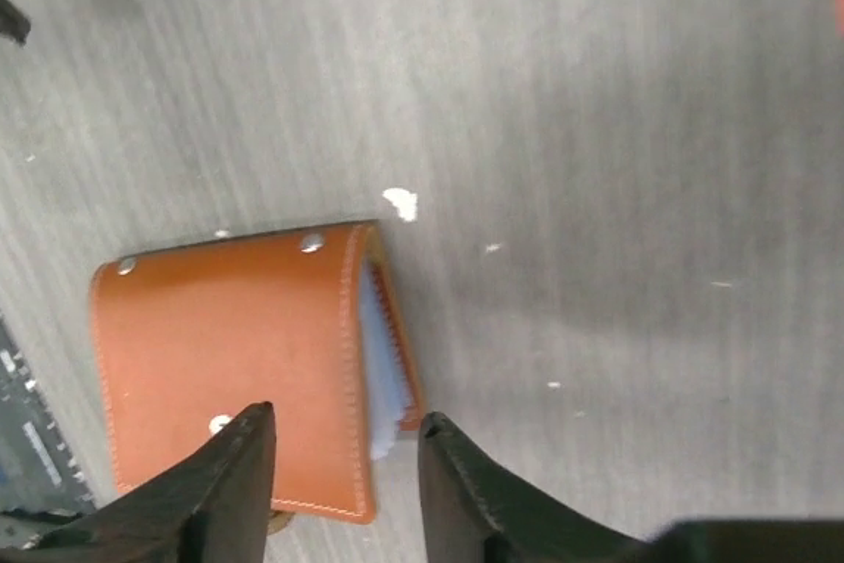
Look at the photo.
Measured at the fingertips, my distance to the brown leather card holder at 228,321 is 60 mm.
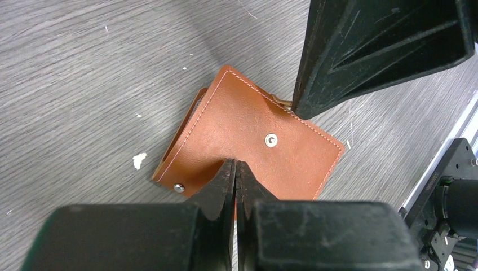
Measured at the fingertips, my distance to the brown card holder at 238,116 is 31 mm.
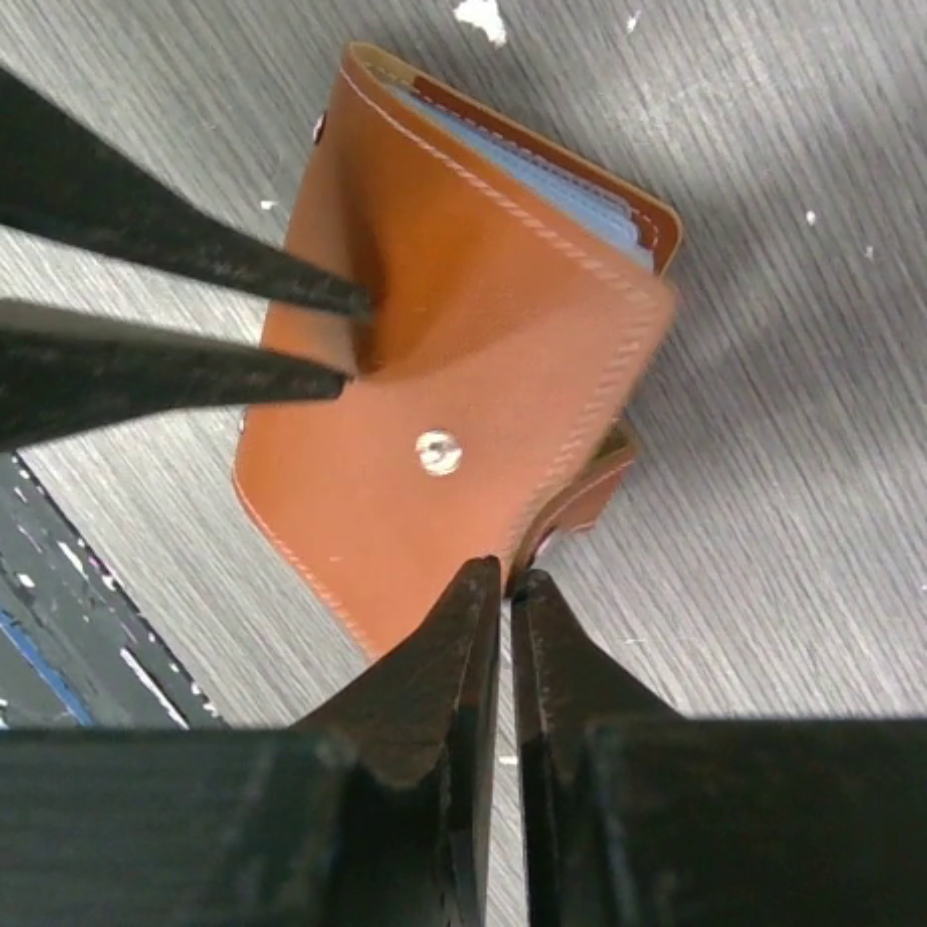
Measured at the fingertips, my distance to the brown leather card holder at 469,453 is 25 mm.
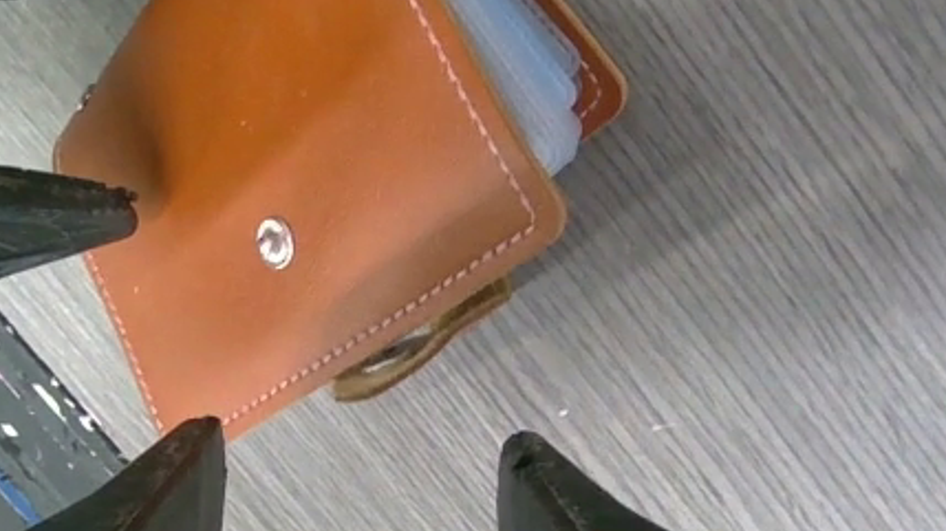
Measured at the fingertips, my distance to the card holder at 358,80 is 56 mm.
